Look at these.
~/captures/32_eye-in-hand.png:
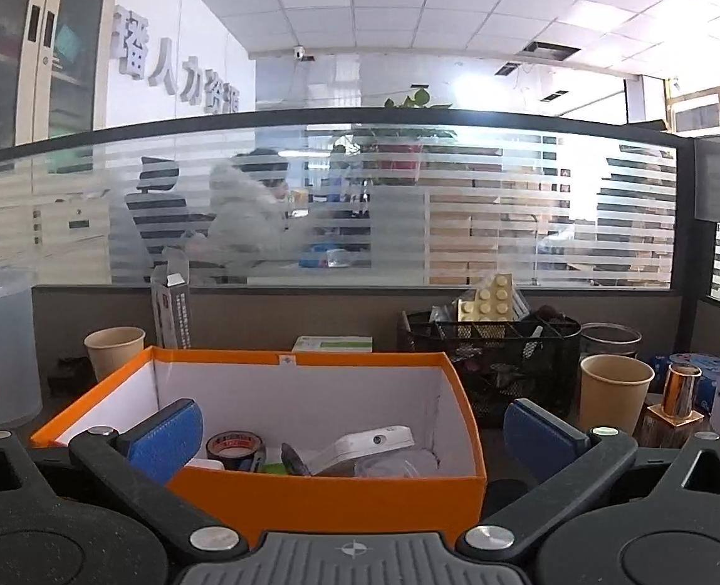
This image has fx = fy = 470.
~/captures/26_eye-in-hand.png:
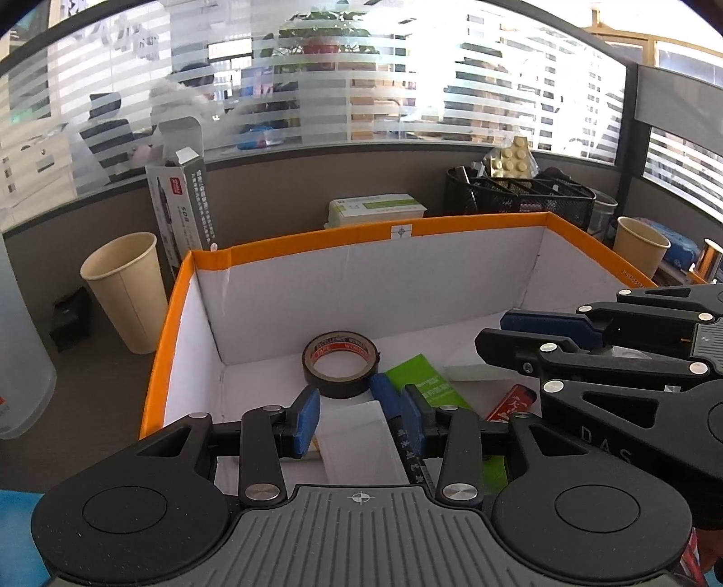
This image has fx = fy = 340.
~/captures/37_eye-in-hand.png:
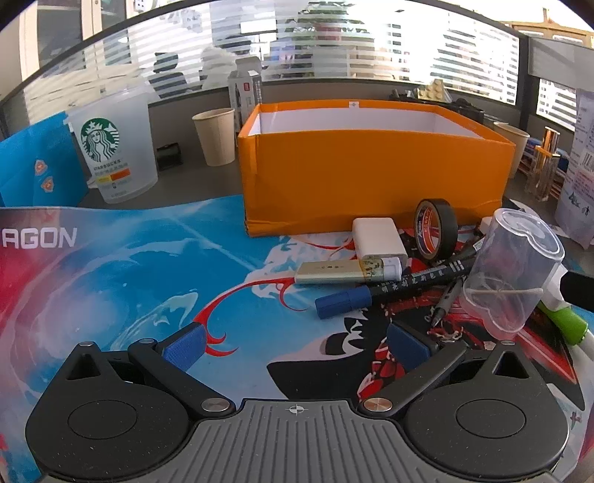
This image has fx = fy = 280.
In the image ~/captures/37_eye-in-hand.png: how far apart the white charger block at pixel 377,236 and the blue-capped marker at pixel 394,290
approx. 5.9cm

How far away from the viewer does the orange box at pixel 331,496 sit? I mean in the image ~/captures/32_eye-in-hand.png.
approx. 23.0cm

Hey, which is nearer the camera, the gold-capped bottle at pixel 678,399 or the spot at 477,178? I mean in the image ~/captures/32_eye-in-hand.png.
the gold-capped bottle at pixel 678,399

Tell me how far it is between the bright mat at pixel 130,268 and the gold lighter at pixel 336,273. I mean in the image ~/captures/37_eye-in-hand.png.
approx. 20.7cm

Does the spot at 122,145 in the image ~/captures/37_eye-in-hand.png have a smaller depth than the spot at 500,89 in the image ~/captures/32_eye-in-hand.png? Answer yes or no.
yes

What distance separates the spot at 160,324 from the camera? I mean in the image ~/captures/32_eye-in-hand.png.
approx. 55.1cm

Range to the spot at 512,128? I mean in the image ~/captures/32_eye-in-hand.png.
approx. 53.2cm

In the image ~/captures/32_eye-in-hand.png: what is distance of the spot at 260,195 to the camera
approx. 56.0cm

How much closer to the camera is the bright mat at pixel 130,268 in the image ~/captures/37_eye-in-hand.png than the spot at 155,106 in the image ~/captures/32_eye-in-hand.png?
228.8cm

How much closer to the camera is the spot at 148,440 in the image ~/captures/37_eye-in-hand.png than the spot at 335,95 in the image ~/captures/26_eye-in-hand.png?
25.5cm

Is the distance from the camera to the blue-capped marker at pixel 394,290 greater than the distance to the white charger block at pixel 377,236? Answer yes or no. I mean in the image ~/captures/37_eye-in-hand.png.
no

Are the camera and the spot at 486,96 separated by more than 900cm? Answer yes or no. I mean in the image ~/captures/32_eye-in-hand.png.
no

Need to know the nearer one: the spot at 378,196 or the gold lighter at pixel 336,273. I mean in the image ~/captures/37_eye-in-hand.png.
the gold lighter at pixel 336,273

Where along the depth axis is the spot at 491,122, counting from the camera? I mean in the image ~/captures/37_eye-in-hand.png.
approx. 44.2cm

